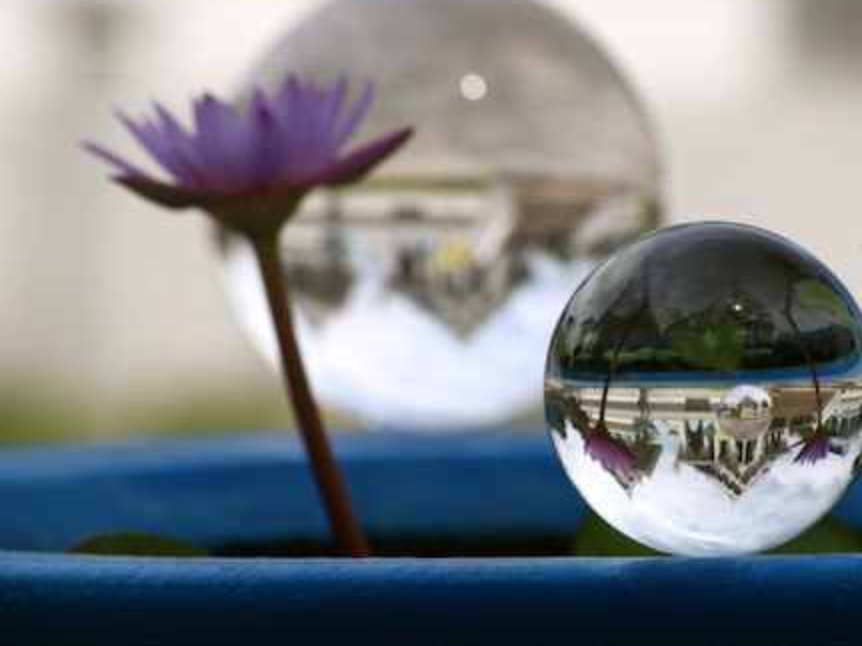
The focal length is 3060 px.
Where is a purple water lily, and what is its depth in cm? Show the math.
Position in the image: (257, 209)
Endpoints: (245, 105), (349, 553)
Size in pixels = √((349 − 245)² + (553 − 105)²) = 460 px
True size ≈ 12.3 cm
Depth = focal length × true size ÷ size in pixels = 3060 × 12.3 ÷ 460 = 81.8 cm
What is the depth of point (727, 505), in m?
0.73
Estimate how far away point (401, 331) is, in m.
1.01
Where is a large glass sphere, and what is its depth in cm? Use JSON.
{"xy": [453, 201], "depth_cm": 101.9}
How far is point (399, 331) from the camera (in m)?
1.01
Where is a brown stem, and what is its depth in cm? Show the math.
Position in the image: (309, 405)
Endpoints: (261, 241), (353, 553)
Size in pixels = √((353 − 261)² + (553 − 241)²) = 325 px
True size ≈ 9.1 cm
Depth = focal length × true size ÷ size in pixels = 3060 × 9.1 ÷ 325 = 85.7 cm
